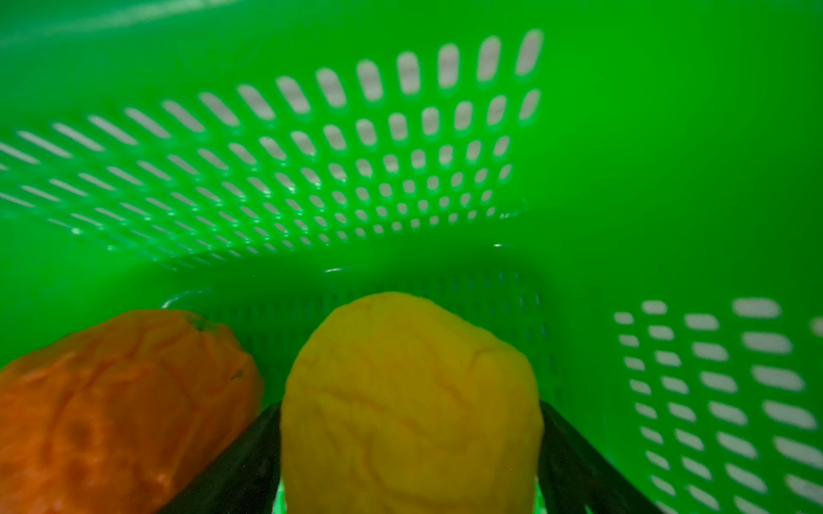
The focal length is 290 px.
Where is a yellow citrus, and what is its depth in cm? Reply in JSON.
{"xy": [409, 391], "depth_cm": 6.7}
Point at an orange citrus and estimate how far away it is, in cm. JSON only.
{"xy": [120, 401], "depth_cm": 7.1}
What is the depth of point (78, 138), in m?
0.06
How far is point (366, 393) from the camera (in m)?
0.07
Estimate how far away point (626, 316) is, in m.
0.10
